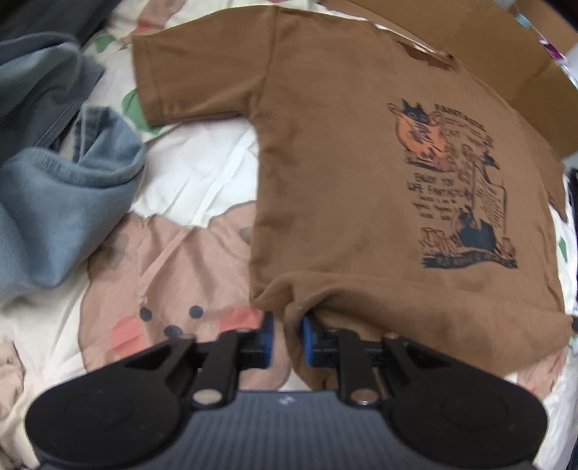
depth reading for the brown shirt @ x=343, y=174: 21.5 cm
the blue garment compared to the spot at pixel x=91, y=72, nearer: the blue garment
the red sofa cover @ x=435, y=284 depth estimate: no red sofa cover visible
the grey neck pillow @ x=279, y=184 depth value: no grey neck pillow visible
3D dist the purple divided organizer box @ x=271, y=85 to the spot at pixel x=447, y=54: purple divided organizer box not visible
